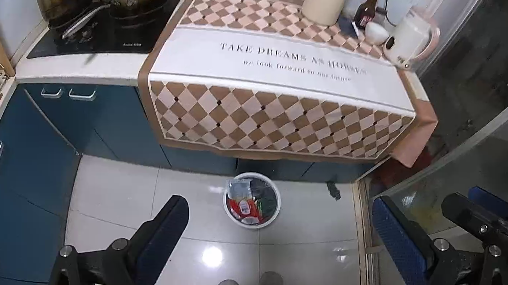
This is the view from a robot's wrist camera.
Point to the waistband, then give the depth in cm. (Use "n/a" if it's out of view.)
n/a
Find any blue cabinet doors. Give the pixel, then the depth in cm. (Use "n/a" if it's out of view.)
(106,121), 67.3 cm
